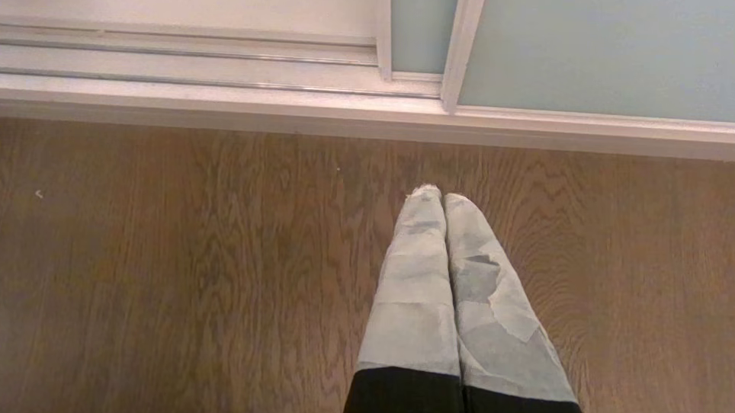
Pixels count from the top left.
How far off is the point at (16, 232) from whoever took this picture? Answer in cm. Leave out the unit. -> 68.5
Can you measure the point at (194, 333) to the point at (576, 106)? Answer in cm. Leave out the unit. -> 57.0
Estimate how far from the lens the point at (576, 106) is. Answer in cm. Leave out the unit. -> 59.3
